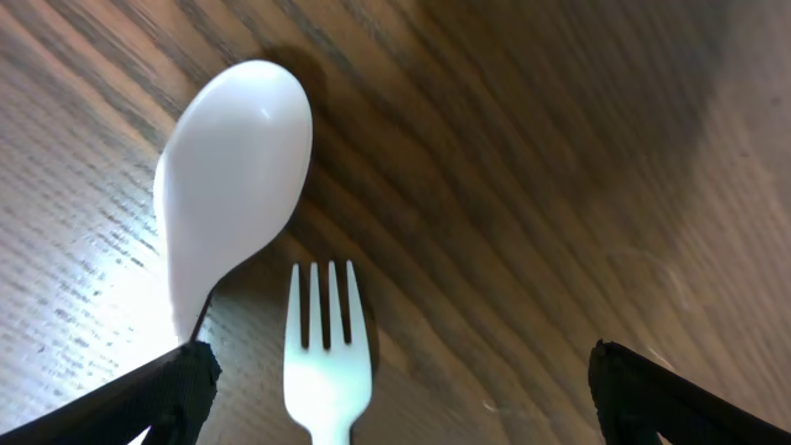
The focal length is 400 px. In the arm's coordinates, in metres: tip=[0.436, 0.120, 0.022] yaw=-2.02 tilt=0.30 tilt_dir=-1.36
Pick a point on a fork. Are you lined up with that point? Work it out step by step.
Fork: at (325, 372)
Spot straight below the gripper: (371, 304)
Offset right in the image ≈ -0.015 m
Offset up in the image ≈ -0.019 m
Image right, in the arm's axes = (cos(yaw), sin(yaw)) = (cos(-2.02), sin(-2.02)) = (-0.434, -0.901)
Image up, in the arm's axes = (-sin(yaw), cos(yaw)) = (0.901, -0.434)
Move = offset right * image right + offset up * image up = -0.015 * (-0.434, -0.901) + (-0.019) * (0.901, -0.434) = (-0.011, 0.022) m
Target = tip + move = (0.436, 0.120) + (-0.011, 0.022) = (0.425, 0.142) m
Length of the move = sqrt((-0.011)^2 + 0.022^2) = 0.025 m
Lined up (within 0.02 m)? 0.025 >= 0.02, so no
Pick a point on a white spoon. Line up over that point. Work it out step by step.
White spoon: at (231, 167)
Spot straight below the gripper: (371, 304)
Offset right in the image ≈ -0.036 m
Offset up in the image ≈ 0.045 m
Image right, in the arm's axes = (cos(yaw), sin(yaw)) = (cos(-2.02), sin(-2.02)) = (-0.434, -0.901)
Image up, in the arm's axes = (-sin(yaw), cos(yaw)) = (0.901, -0.434)
Move = offset right * image right + offset up * image up = -0.036 * (-0.434, -0.901) + 0.045 * (0.901, -0.434) = (0.056, 0.013) m
Target = tip + move = (0.436, 0.120) + (0.056, 0.013) = (0.492, 0.133) m
Length of the move = sqrt(0.056^2 + 0.013^2) = 0.057 m
Already lined up (within 0.02 m)? 0.057 >= 0.02, so no
